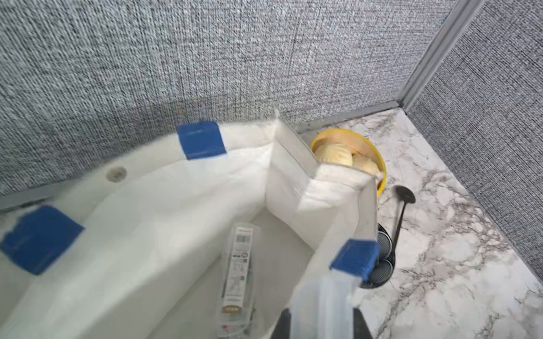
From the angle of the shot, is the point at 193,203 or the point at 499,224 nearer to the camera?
the point at 193,203

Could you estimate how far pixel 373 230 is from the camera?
9.41 inches

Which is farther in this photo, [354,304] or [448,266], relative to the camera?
[448,266]

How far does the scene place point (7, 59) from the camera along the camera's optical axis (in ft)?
1.121

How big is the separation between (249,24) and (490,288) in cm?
63.1

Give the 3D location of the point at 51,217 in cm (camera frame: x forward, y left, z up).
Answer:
(21.4, 15.2, -3.2)

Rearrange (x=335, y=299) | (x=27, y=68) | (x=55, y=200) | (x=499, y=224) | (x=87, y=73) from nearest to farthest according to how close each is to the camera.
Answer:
1. (x=335, y=299)
2. (x=55, y=200)
3. (x=27, y=68)
4. (x=87, y=73)
5. (x=499, y=224)

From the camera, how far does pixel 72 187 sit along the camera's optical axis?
226 mm

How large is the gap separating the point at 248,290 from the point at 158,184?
0.170m

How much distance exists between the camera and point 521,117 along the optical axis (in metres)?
0.497

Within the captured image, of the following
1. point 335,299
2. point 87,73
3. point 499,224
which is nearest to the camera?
point 335,299

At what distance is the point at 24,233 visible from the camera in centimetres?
20.2

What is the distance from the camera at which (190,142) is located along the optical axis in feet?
0.903

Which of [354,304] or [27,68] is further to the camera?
[354,304]

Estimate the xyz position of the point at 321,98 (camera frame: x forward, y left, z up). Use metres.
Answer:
(0.608, -0.121, 0.156)

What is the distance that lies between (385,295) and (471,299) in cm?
18.4

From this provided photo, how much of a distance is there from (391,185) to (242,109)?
1.149 ft

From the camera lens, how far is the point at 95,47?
1.186ft

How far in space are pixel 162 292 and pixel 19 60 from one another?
294 millimetres

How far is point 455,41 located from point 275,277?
65.2 centimetres

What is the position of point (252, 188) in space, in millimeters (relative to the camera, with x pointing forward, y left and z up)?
(375, 22, -25)

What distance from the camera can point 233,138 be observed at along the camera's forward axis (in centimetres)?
28.5

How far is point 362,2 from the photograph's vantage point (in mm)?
457
